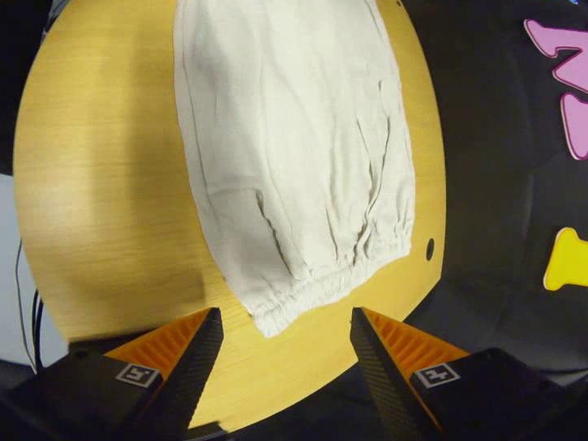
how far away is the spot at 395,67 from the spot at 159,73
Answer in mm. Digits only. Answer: 408
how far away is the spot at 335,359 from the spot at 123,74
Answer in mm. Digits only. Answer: 423
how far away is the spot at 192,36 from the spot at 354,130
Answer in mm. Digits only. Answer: 208
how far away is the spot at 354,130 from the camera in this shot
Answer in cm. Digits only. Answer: 27.8
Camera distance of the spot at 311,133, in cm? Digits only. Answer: 23.0
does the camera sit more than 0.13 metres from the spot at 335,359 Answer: yes
